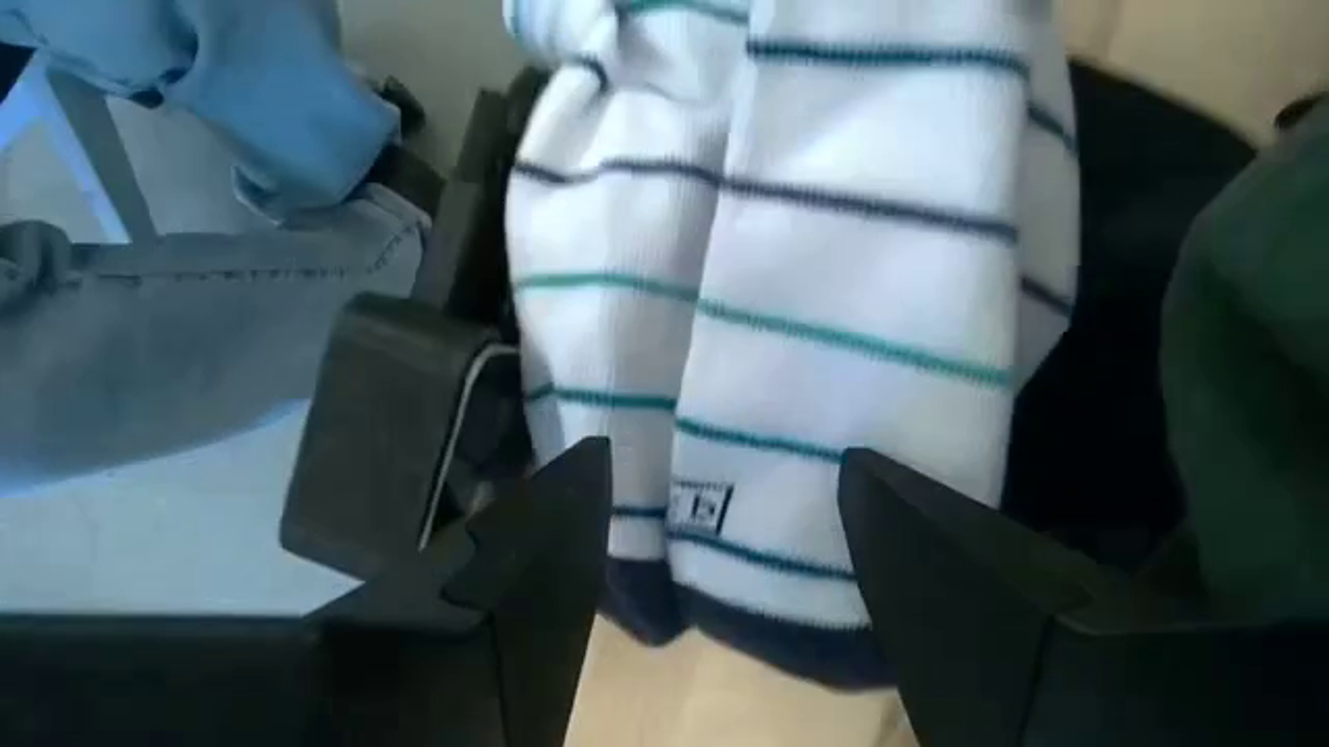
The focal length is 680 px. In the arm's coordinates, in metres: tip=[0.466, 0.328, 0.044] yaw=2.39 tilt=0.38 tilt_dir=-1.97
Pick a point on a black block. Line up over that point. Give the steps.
Black block: pixel (395, 434)
Where the gripper would land: (728, 490)
Error right in the image ~ -0.049 m
Error up in the image ~ 0.010 m
Image right, in the arm's axes = (cos(yaw), sin(yaw)) = (cos(2.39), sin(2.39)) = (-0.731, 0.683)
Image up, in the arm's axes = (-sin(yaw), cos(yaw)) = (-0.683, -0.731)
Move = error right * image right + error up * image up = -0.049 * (-0.731, 0.683) + 0.010 * (-0.683, -0.731) = (0.029, -0.041) m
New position = tip + move = (0.466, 0.328) + (0.029, -0.041) = (0.495, 0.287) m
Length of the move = sqrt(0.029**2 + (-0.041)**2) = 0.050 m
Lined up already (within 0.02 m)? 0.050 >= 0.02, so no
